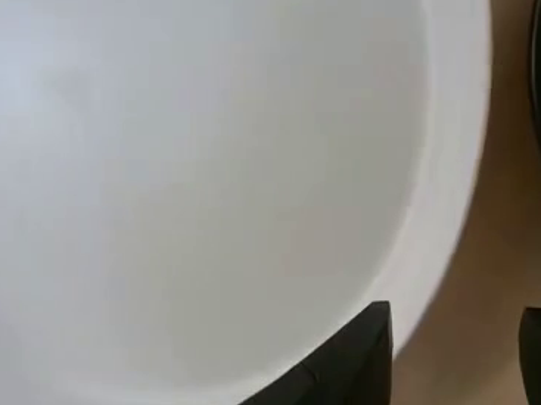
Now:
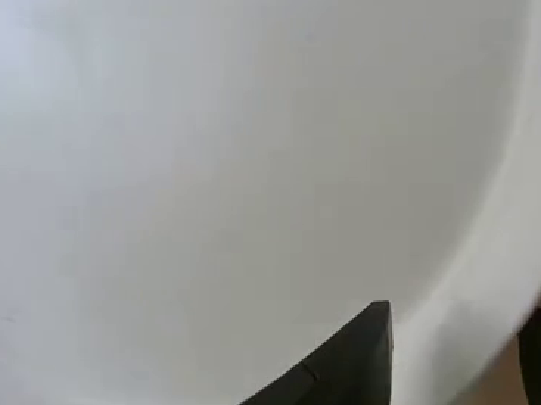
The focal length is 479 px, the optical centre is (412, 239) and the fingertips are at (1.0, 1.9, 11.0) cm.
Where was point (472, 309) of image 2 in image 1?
[411, 281]
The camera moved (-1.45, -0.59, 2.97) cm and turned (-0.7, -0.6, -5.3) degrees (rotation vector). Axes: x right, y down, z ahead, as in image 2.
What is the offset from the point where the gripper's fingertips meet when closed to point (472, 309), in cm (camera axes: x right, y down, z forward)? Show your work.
In image 1: (411, 281)
Lens distortion: small
With the camera's turn undone = (411, 281) rotated by (0.7, 0.6, 5.3) degrees = (412, 275)
Parallax in x = 412 − 472 = -60 px
Pixels from centre = 412 − 412 = 0 px
Depth = (focal length × move right − pixels from centre × move ahead) ÷ parallax = (479 × (-1.45) − 0 × 2.97) ÷ (-60) = (-694.55 − 0) ÷ (-60) = -694.55 ÷ (-60) = 11.6 cm
Right of the camera = (x − centre x) × depth ÷ focal length = (472 − 412) × 11.6 ÷ 479 = 1.5 cm
Down from the camera = (y − centre y) × depth ÷ focal length = (309 − 239) × 11.6 ÷ 479 = 1.7 cm
Offset = (right, down, depth) − fingertips = (1.5, 1.7, 11.6) − (1.0, 1.9, 11.0) = (0.5, -0.2, 0.6) cm
Would closing now pinch that exact spot? maybe
